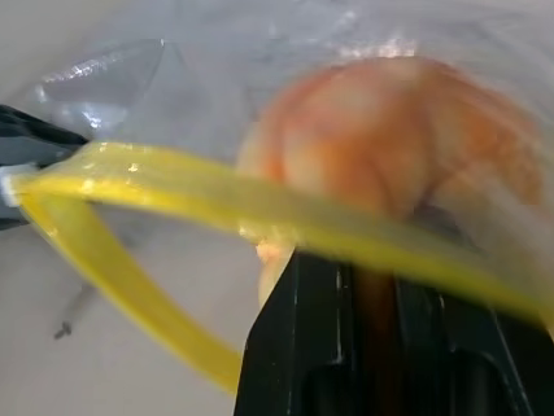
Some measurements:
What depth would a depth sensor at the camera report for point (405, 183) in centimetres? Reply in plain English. The range from the camera to point (405, 183) is 7.7 centimetres.
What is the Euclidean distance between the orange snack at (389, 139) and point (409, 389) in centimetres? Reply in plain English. Point (409, 389) lies at a distance from the orange snack at (389, 139) of about 3.7 centimetres.
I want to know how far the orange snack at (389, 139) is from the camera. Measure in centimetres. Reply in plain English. The depth at the orange snack at (389, 139) is 7.9 centimetres.
